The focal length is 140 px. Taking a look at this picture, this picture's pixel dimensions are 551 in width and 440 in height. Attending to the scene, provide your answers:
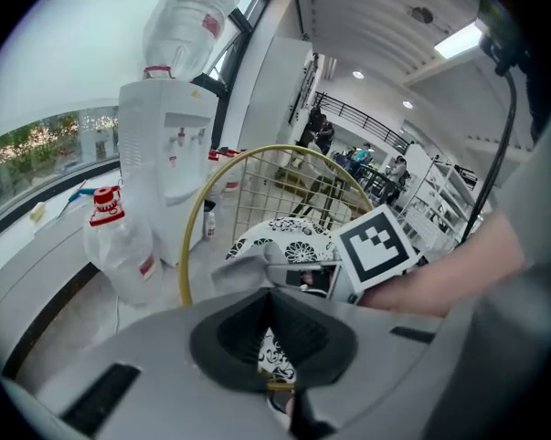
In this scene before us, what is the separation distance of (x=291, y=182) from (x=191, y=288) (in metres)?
2.12

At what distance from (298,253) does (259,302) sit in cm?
30.4

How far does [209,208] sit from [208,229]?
161mm

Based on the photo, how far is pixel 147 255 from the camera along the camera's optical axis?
1.342 ft

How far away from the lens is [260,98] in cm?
115.0

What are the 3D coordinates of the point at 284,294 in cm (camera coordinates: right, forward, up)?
(0.7, 9.3, -5.4)

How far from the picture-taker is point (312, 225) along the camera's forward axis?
15.99 inches

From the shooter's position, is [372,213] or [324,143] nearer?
[372,213]

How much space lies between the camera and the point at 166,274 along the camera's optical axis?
23.66 inches

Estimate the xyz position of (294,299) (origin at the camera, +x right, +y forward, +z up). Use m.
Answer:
(0.013, 0.085, -0.054)

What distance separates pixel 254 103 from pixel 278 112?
27.8 cm

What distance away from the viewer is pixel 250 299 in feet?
0.27

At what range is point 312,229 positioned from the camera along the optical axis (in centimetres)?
40.8

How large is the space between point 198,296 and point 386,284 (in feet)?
2.55

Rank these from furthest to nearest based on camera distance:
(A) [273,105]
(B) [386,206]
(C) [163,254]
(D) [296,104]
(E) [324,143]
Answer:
(E) [324,143], (D) [296,104], (A) [273,105], (C) [163,254], (B) [386,206]

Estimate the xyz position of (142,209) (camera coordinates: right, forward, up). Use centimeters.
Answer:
(-49.8, 39.0, 4.2)

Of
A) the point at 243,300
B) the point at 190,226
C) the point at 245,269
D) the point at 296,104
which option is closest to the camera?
the point at 243,300

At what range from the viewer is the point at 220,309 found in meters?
0.07

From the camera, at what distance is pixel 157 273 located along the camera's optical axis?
54.4 centimetres

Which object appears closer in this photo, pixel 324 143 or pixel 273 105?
pixel 273 105

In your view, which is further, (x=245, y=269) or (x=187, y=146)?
(x=187, y=146)

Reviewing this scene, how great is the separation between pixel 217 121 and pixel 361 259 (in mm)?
1826

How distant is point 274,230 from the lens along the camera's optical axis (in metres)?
0.35
